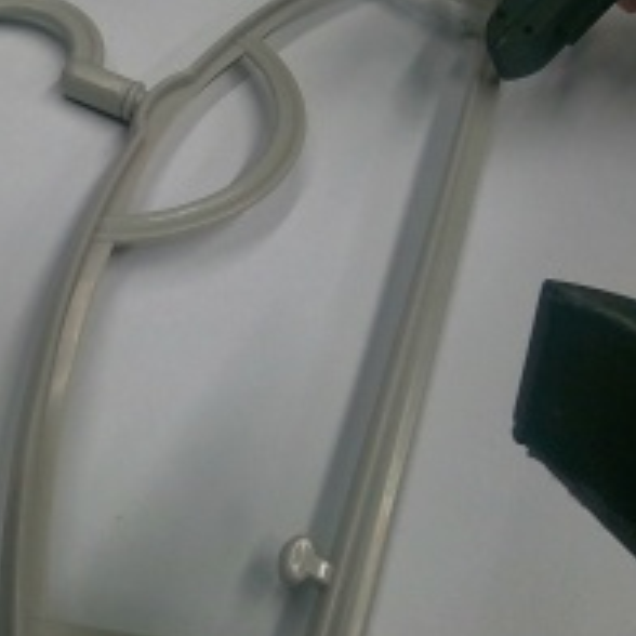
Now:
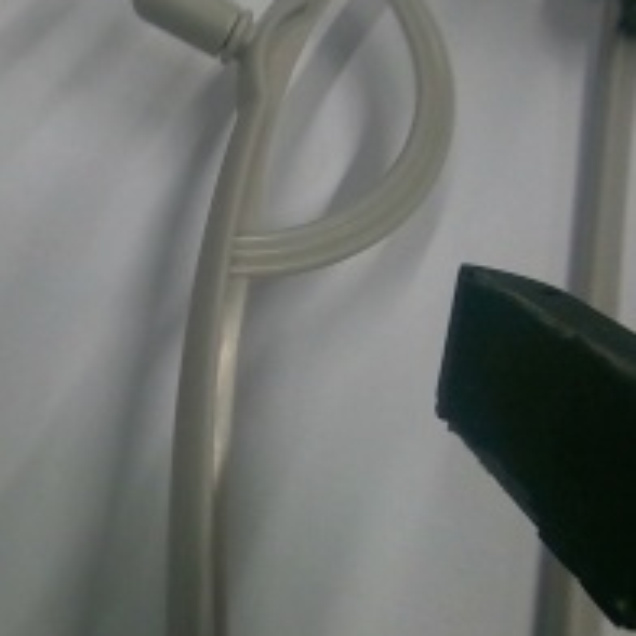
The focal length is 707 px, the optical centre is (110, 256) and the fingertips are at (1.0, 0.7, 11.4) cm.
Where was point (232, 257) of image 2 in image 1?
[95, 229]
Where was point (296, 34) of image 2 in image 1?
[178, 96]
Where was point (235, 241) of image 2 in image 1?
[99, 220]
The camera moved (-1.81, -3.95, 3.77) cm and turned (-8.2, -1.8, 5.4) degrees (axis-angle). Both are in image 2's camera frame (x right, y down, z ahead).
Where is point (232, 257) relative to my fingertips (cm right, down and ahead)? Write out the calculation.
Match in image 1: (95, 229)
Lens distortion: small
Without the rotation = (95, 229) rotated by (8.2, 1.8, -5.4) degrees = (110, 127)
Shift in y = 127 - 257 = -130 px
Pixels from centre = 127 - 256 = -129 px
Depth = (focal length * move down - pixels from centre * move ahead) / shift = (707 * (-3.95) - (-129) * 3.77) / (-130) = (-2792.65 - (-486.33)) / (-130) = -2306.32 / (-130) = 17.7 cm
Right of the camera = (x - centre x) * depth / focal length = (232 - 110) * 17.7 / 707 = 3.1 cm
Down from the camera = (y - centre y) * depth / focal length = (257 - 256) * 17.7 / 707 = 0.0 cm
From the fingertips = (right, down, depth) - fingertips = (3.1, 0.0, 17.7) - (1.0, 0.7, 11.4) = (2.1, -0.7, 6.3) cm
Would closing now pinch that exact spot? no
